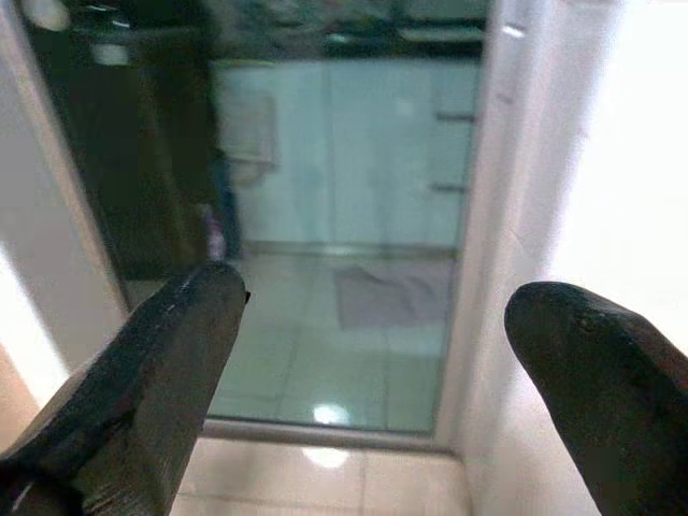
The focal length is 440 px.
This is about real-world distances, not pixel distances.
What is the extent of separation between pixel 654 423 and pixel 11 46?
735mm

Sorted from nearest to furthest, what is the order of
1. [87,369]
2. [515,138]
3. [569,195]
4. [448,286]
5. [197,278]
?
[87,369]
[197,278]
[569,195]
[515,138]
[448,286]

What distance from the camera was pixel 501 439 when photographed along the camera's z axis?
66.6 centimetres

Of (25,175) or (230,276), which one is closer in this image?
(230,276)

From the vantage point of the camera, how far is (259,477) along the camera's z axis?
84.3 cm

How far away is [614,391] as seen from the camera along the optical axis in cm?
7.0

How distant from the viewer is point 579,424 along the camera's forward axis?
0.078 metres

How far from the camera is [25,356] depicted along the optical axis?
0.661 m

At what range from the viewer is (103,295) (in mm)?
744

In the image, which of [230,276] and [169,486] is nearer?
[169,486]

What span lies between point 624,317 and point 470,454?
871 millimetres

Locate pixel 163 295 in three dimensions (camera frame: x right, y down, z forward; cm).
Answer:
(-3.2, 0.7, 7.6)

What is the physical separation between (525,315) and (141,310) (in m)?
0.077

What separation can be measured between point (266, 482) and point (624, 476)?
892mm

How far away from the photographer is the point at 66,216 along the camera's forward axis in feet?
2.156

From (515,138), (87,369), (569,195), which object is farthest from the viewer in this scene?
(515,138)

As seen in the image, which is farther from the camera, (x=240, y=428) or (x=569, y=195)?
(x=240, y=428)

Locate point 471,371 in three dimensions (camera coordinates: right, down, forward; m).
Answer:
(0.220, 0.207, 0.769)

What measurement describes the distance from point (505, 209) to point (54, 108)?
0.638 meters

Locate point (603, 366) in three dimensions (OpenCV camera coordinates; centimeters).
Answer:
(4.2, 1.8, 7.1)

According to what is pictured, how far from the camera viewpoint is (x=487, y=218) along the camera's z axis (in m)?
0.589

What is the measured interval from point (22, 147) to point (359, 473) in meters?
0.776

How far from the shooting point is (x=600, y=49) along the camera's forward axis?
0.336 meters
